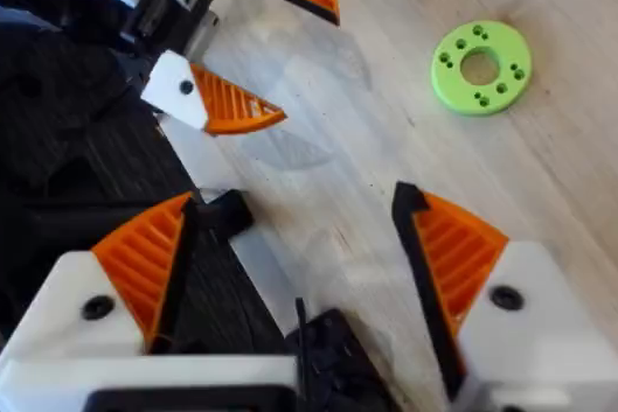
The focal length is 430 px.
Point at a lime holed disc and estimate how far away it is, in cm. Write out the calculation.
Pixel: (490, 37)
Opposite edges: (481, 21), (481, 114)
Span in the image = 114 - 21 = 93 px
Real span ≈ 9.0 cm
Depth = focal length · real span / span in the image = 430 · 9.0 / 93 = 41.6 cm
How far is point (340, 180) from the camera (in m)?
0.46
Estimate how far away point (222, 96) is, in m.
0.30
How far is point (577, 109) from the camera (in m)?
0.41
